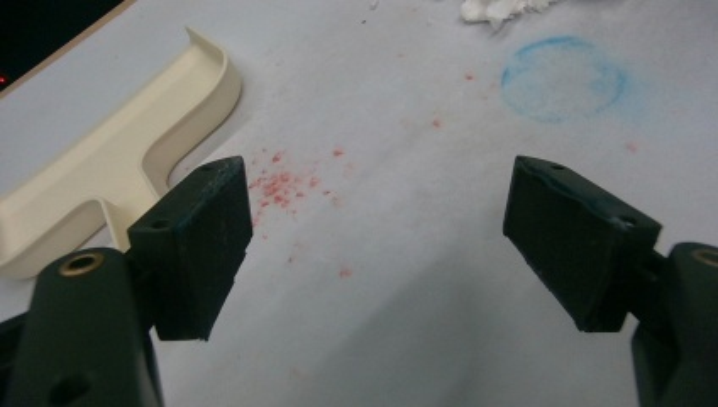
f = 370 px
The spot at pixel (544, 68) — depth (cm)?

Roughly 15.6 cm from the viewpoint.

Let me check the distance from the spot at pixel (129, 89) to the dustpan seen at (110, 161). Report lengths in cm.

Around 7.5 cm, point to point.

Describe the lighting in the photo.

dim, with soft shadows

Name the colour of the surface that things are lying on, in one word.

white

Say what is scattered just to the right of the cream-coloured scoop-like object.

small red crumbs or specks

